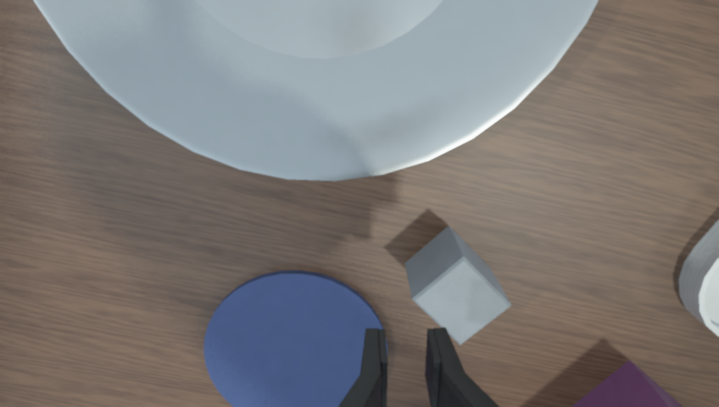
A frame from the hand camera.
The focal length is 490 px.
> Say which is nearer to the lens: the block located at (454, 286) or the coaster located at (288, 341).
the block
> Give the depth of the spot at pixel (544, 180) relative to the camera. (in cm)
The spot at pixel (544, 180) sits about 23.2 cm away.
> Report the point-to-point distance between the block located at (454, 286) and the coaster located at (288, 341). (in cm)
It's about 9.7 cm.
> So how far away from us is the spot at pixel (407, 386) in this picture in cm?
The depth is 26.9 cm.
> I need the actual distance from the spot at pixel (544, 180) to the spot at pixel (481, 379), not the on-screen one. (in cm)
Around 11.4 cm.
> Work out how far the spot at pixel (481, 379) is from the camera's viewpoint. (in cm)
It's 26.8 cm away.
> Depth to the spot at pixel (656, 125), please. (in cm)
22.4 cm or so.
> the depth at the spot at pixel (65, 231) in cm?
Around 23.9 cm.
